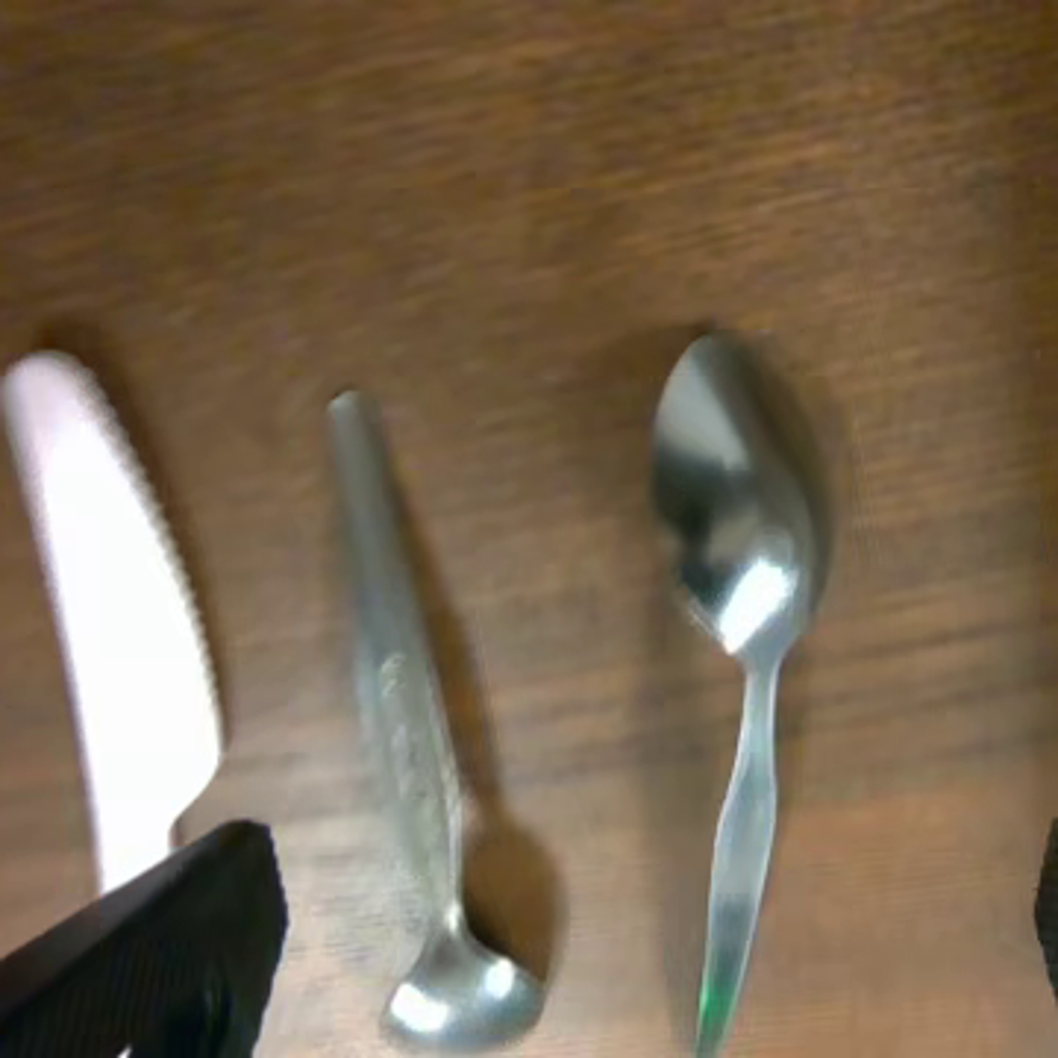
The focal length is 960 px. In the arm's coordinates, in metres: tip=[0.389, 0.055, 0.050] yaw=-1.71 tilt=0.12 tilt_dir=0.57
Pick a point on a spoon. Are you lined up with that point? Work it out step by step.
Spoon: pixel (465, 1000)
Spot straight below the gripper: (692, 617)
Gap right in the image ≈ -0.042 m
Gap up in the image ≈ -0.083 m
Image right, in the arm's axes = (cos(yaw), sin(yaw)) = (cos(-1.71), sin(-1.71)) = (-0.139, -0.990)
Image up, in the arm's axes = (-sin(yaw), cos(yaw)) = (0.990, -0.139)
Move = gap right * image right + gap up * image up = -0.042 * (-0.139, -0.990) + (-0.083) * (0.990, -0.139) = (-0.076, 0.053) m
Goal = tip + move = (0.389, 0.055) + (-0.076, 0.053) = (0.313, 0.108) m
Distance to move = sqrt((-0.076)^2 + 0.053^2) = 0.093 m
Lined up (within 0.02 m)? 0.093 >= 0.02, so no
